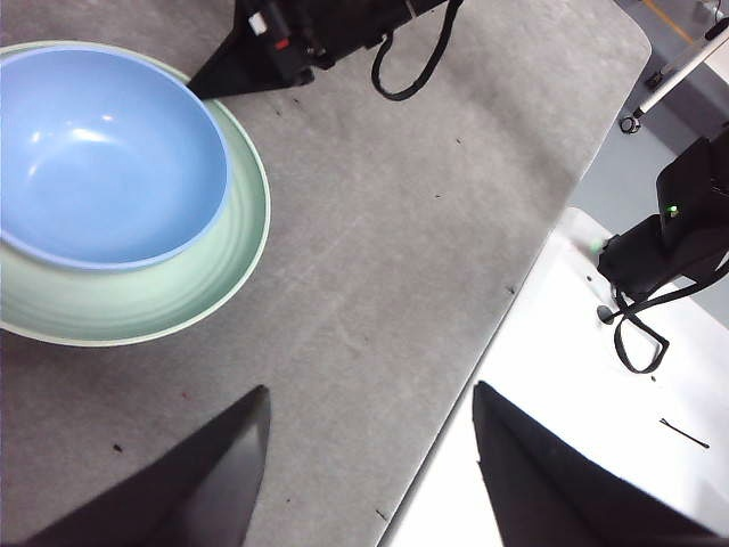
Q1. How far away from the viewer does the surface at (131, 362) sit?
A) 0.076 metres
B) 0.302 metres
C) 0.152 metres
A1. B

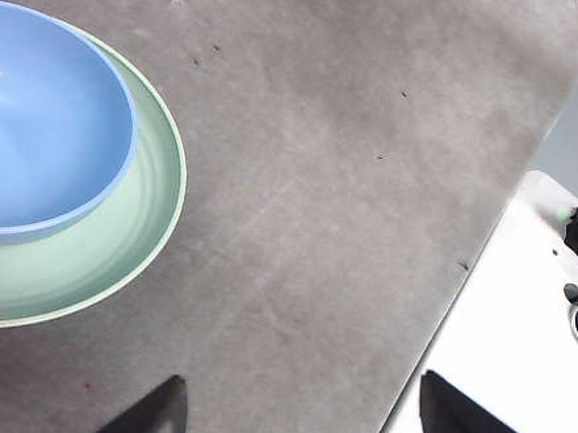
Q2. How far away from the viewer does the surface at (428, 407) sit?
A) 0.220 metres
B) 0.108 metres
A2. B

